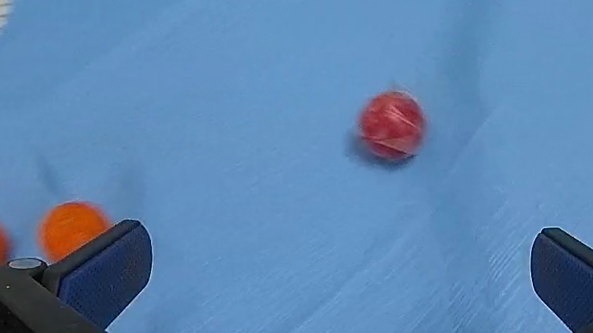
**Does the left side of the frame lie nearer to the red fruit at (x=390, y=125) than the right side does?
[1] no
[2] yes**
[1] no

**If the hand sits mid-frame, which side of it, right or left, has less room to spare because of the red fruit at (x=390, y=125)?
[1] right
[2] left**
[1] right

